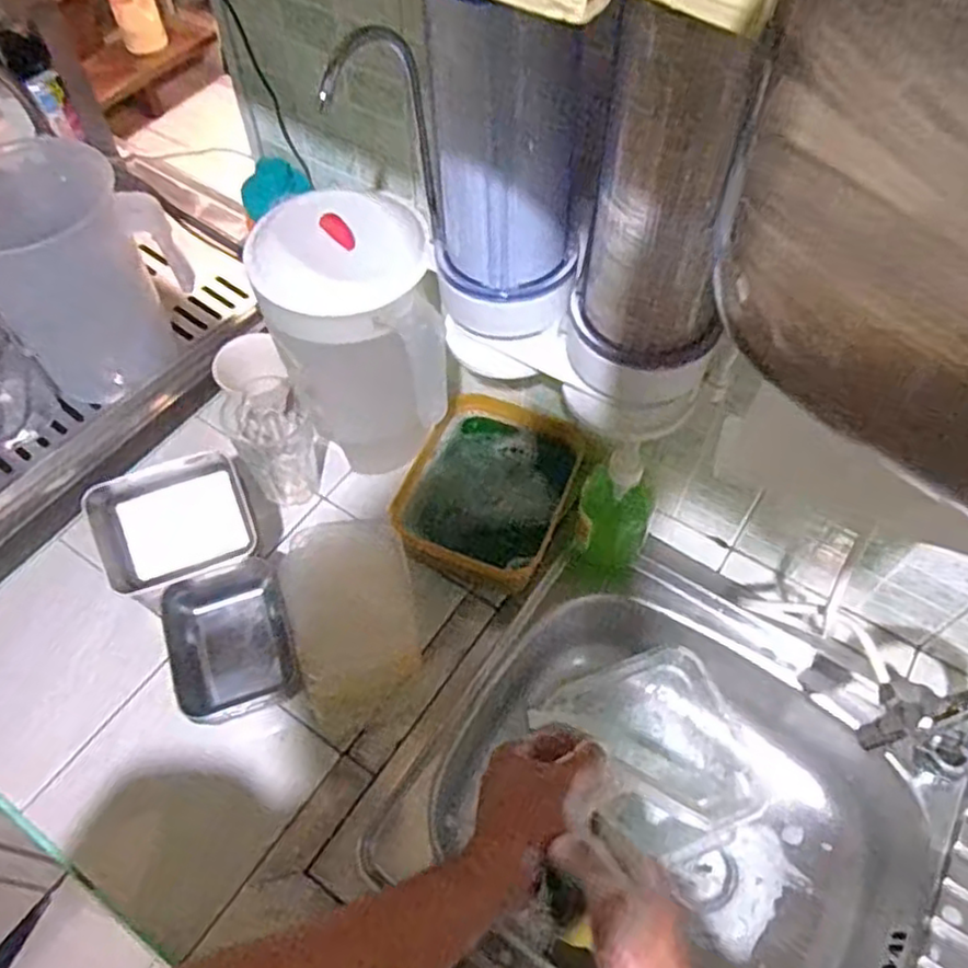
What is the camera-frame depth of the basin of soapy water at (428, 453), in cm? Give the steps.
Opposite edges: (528, 408), (444, 574)
Physical size parallel to the image plane ≈ 19.8 cm
Apparent size = sqrt((528 - 444)^2 + (574 - 408)^2) = 186 px
Focal length ≈ 760 px
Depth = focal length * physical size / apparent size = 760 * 19.8 / 186 = 80.9 cm
